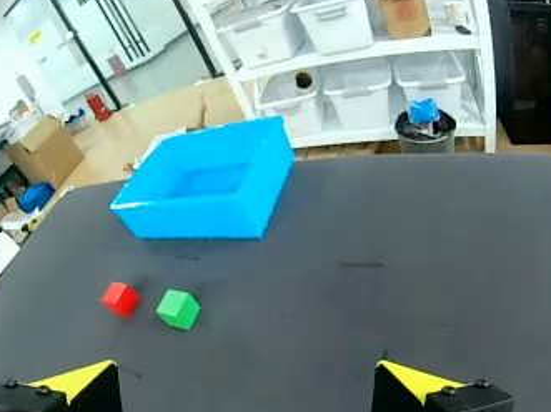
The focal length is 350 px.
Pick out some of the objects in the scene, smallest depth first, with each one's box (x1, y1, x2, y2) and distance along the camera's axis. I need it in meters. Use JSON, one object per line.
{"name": "green cube", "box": [156, 289, 200, 331], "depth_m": 0.352}
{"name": "red cube", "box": [102, 282, 140, 317], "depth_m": 0.406}
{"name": "blue plastic box", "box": [110, 116, 295, 239], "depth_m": 0.528}
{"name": "white storage bin", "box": [216, 0, 305, 68], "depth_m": 1.247}
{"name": "white storage bin", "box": [393, 52, 466, 121], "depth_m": 1.248}
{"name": "white metal shelf", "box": [236, 32, 481, 81], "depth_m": 1.272}
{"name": "white storage bin", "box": [323, 58, 393, 130], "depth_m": 1.357}
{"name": "white storage bin", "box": [258, 71, 325, 140], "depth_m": 1.520}
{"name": "cardboard box", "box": [3, 116, 83, 188], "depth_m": 3.009}

